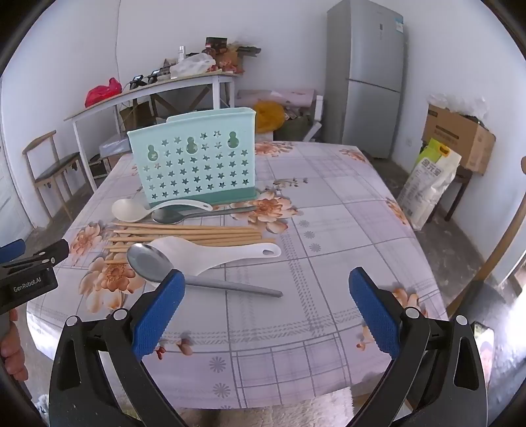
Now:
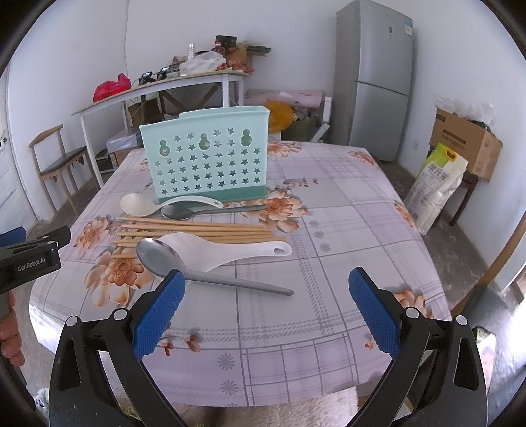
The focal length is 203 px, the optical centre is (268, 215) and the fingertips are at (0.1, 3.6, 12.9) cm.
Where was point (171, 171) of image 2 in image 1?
[159, 176]
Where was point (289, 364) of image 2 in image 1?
[280, 366]
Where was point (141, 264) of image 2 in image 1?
[132, 269]
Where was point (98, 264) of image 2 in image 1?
[91, 270]
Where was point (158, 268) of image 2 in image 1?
[149, 273]
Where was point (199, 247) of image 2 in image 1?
[189, 250]
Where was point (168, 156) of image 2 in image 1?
[156, 161]
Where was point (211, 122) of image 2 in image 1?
[198, 125]
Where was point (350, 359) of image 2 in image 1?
[342, 360]
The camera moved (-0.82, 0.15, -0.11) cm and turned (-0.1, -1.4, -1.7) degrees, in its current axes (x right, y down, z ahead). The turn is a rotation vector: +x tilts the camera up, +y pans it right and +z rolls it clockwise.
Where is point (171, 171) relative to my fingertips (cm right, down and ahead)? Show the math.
Match in image 1: (159, 176)
Lens distortion: too large to triangulate
Depth by eye ~ 27.2 cm
Right of the camera ~ -14.6 cm
Down from the camera ~ -6.6 cm
From the fingertips = (right, down, depth) - fingertips = (-14.6, -6.6, 27.2) - (0.1, 3.6, 12.9) = (-14.7, -10.2, 14.3) cm
Between the fingers? no
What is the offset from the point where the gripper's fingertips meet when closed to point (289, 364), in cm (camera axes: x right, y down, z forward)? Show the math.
Match in image 1: (280, 366)
Lens distortion: too large to triangulate
Depth by eye ~ 13.7 cm
Right of the camera ~ 1.7 cm
Down from the camera ~ 12.6 cm
From the fingertips = (right, down, depth) - fingertips = (1.7, 12.6, 13.7) - (0.1, 3.6, 12.9) = (1.6, 9.0, 0.8) cm
Between the fingers? no
